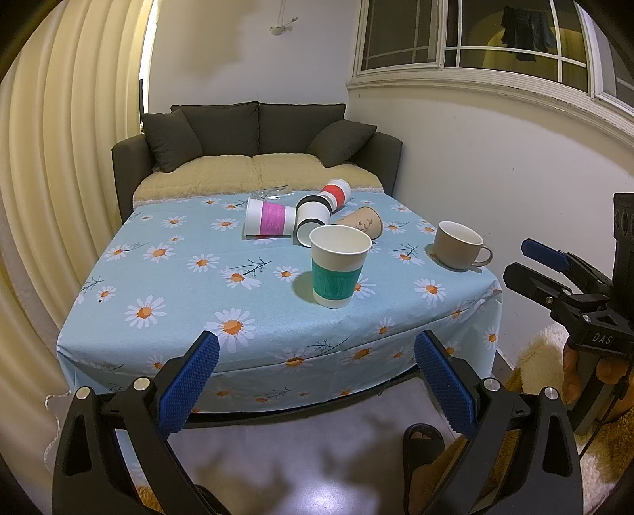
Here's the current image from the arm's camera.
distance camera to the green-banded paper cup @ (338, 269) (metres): 0.279
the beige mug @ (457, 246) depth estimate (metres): 0.399
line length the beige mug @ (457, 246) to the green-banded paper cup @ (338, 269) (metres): 0.265
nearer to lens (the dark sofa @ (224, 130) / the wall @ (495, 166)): wall
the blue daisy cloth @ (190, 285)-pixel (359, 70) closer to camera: blue daisy cloth @ (190, 285)
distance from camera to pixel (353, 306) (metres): 0.326
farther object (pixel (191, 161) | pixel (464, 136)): pixel (191, 161)
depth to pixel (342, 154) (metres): 1.140
